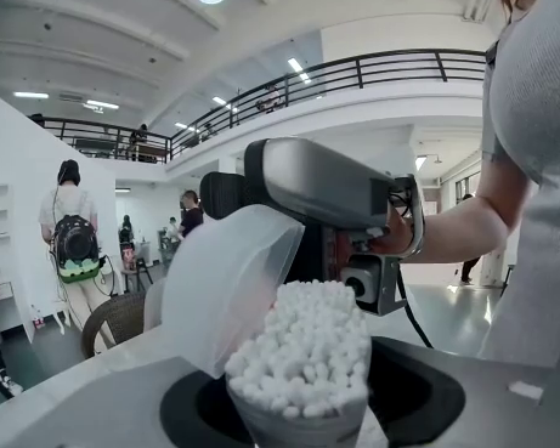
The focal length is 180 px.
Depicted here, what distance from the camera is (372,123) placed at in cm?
230.1

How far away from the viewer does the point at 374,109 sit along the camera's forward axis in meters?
2.181

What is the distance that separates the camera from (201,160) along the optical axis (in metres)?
4.008

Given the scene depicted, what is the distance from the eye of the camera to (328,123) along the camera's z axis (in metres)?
2.535

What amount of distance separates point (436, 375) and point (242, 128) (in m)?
3.773

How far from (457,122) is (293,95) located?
2717 mm

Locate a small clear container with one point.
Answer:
(304, 429)

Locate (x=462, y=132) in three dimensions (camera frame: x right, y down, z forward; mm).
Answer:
(3218, -1845, 2265)

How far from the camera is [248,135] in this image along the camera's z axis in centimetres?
327.7

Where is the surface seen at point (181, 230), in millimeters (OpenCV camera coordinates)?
(-1325, 58, 2397)

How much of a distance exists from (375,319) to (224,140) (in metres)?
3.867

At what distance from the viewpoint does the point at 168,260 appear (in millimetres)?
5446

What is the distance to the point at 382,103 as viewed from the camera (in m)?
2.117

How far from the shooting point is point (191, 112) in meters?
6.828
